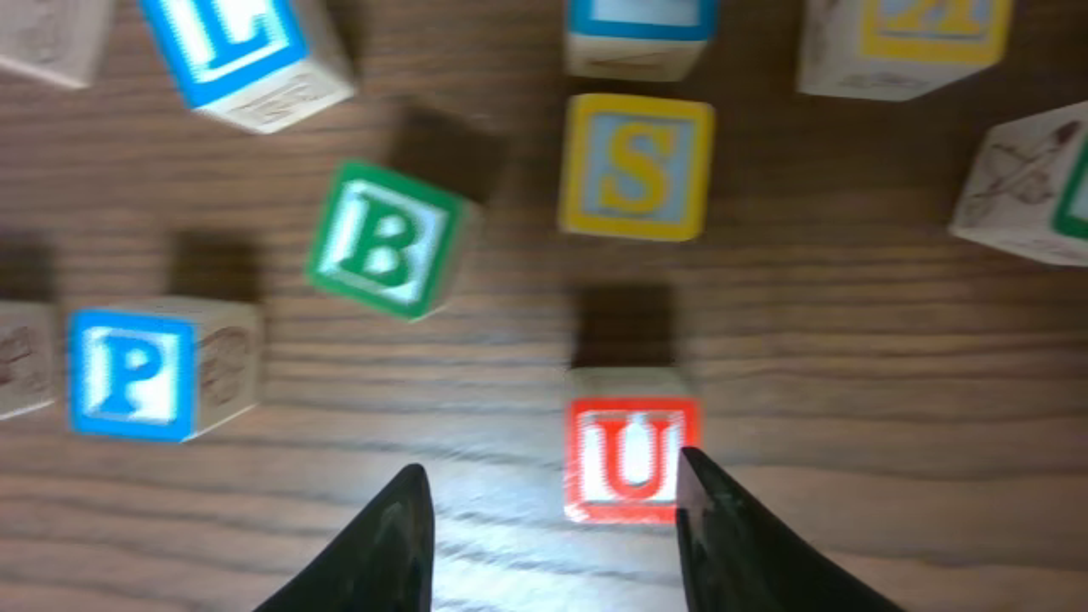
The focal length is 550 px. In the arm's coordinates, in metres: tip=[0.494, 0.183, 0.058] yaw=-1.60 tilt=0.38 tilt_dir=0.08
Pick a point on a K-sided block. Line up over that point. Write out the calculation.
K-sided block: at (886, 48)
Spot straight below the gripper: (548, 414)
Gap right in the image ≈ 0.072 m
Gap up in the image ≈ 0.088 m
Image right, in the arm's axes = (cos(yaw), sin(yaw)) = (cos(-1.60), sin(-1.60)) = (-0.029, -1.000)
Image up, in the arm's axes = (-sin(yaw), cos(yaw)) = (1.000, -0.029)
Move = gap right * image right + gap up * image up = 0.072 * (-0.029, -1.000) + 0.088 * (1.000, -0.029) = (0.086, -0.075) m
New position = tip + move = (0.494, 0.183) + (0.086, -0.075) = (0.580, 0.108) m
Distance to move = sqrt(0.086^2 + (-0.075)^2) = 0.114 m
Lined up to begin with (within 0.02 m)? 0.114 >= 0.02, so no
